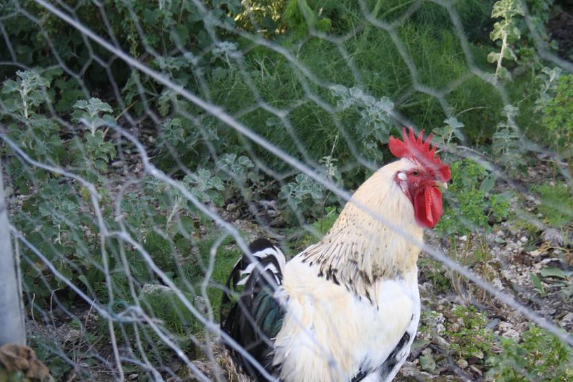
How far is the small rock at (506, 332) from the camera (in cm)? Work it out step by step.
Edges: (497, 326), (520, 336)
Physical size ≈ 10.2 cm
Apparent size = sqrt((520 - 497)^2 + (336 - 326)^2) = 25 px
Focal length ≈ 770 px
Depth = focal length * physical size / apparent size = 770 * 10.2 / 25 = 314.2 cm
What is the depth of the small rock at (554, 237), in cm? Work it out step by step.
Edges: (541, 237), (563, 237)
Physical size ≈ 10.4 cm
Apparent size = 563 - 541 = 22 px
Depth = focal length * physical size / apparent size = 770 * 10.4 / 22 = 364.0 cm
